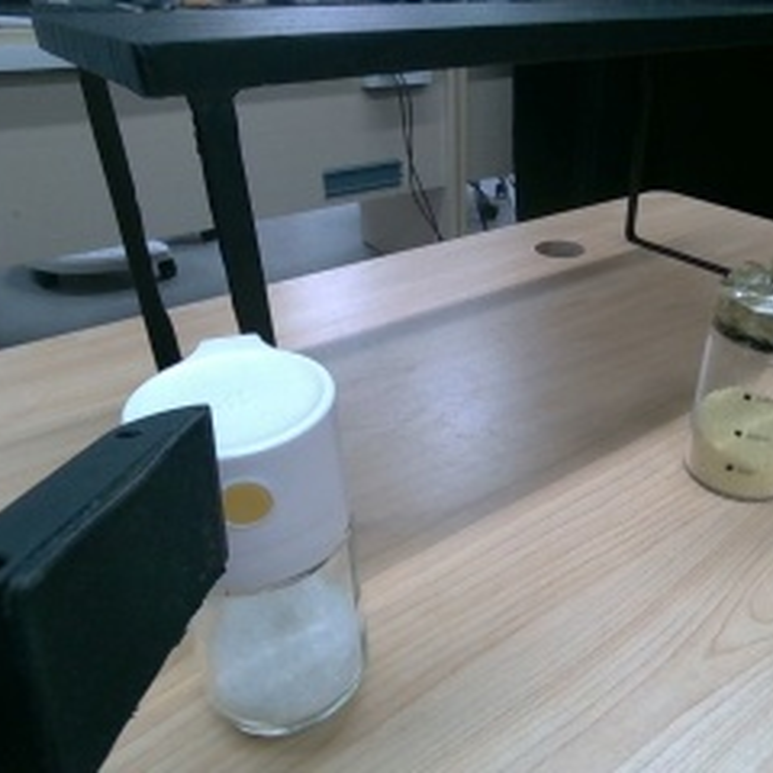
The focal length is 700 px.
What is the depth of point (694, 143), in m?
1.418
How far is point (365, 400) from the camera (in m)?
0.512
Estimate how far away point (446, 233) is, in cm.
207.0
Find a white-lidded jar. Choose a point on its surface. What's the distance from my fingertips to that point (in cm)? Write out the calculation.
Where the fingertips would meet: at (536, 434), depth ≈ 11.4 cm
White-lidded jar: at (278, 620), depth ≈ 25.1 cm
Forward = object depth − fingertip depth = 25.1 − 11.4 = 13.7 cm
Right of the fingertips ≈ -8.1 cm
Down from the fingertips ≈ 7.6 cm
Distance = √(forward² + right² + down²) = √(13.7² + (-8.1)² + 7.6²) = 17.6 cm
